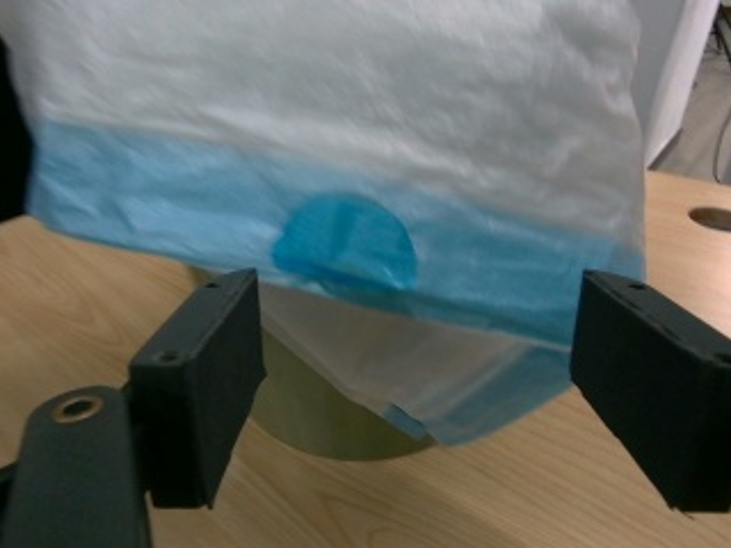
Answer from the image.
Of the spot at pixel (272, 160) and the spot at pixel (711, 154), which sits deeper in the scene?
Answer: The spot at pixel (711, 154) sits farther back.
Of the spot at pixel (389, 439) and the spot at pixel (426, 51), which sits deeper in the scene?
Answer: The spot at pixel (389, 439) sits farther back.
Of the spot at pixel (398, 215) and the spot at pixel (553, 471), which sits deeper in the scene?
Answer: The spot at pixel (553, 471) sits farther back.
